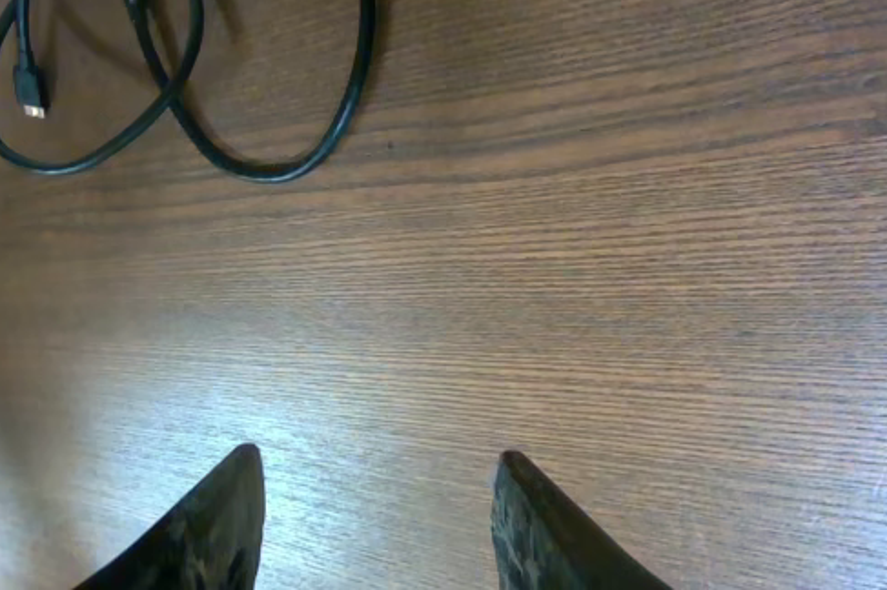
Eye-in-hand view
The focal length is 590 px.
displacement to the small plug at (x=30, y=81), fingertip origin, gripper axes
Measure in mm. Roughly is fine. left 189 / up 29 / forward 249
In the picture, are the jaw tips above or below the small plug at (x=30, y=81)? below
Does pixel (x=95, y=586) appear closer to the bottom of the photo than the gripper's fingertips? yes
